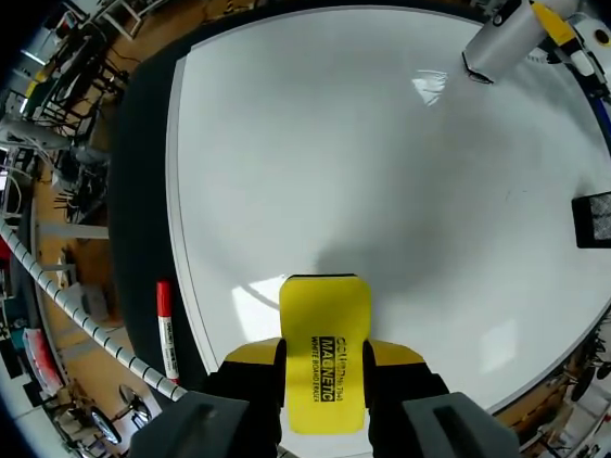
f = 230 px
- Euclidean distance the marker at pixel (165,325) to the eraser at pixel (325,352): 18.9 cm
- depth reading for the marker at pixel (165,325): 19.5 cm
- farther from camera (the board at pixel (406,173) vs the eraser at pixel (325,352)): the board
